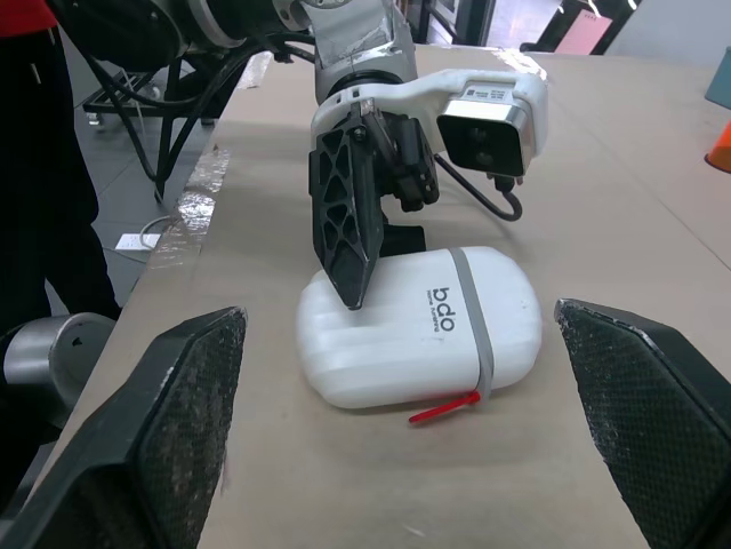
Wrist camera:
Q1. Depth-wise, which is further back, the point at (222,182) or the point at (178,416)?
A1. the point at (222,182)

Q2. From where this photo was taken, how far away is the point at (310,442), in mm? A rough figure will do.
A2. 197 mm

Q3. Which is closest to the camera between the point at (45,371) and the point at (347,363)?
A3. the point at (347,363)

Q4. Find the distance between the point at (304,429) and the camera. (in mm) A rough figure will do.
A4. 202 mm

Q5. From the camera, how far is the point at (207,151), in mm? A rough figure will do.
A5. 403 mm

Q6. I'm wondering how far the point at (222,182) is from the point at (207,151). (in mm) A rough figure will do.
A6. 60 mm

